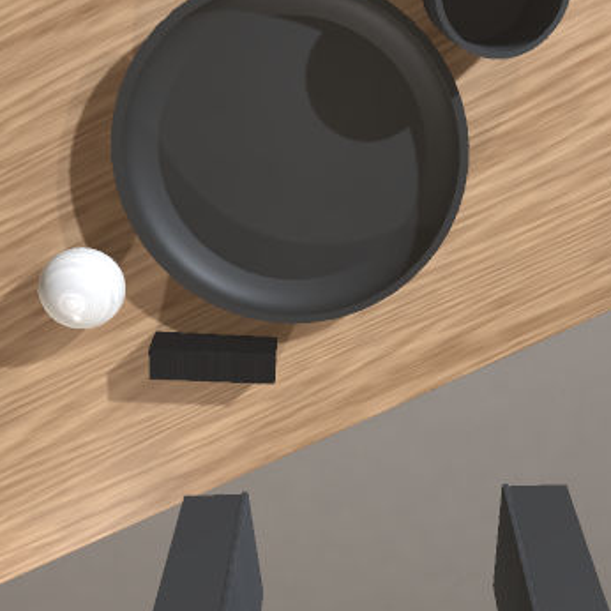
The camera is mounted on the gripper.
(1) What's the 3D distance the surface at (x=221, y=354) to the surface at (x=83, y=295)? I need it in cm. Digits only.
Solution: 7.6
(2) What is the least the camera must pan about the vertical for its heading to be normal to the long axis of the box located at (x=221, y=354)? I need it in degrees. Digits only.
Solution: 4
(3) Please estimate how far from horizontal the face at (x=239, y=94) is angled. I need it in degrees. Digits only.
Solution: 0
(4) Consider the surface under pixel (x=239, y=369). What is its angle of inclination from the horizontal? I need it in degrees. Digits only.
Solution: 0
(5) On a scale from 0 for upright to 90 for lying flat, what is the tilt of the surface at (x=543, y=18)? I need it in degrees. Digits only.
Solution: 2
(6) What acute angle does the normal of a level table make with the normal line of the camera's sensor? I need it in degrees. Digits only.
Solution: 25
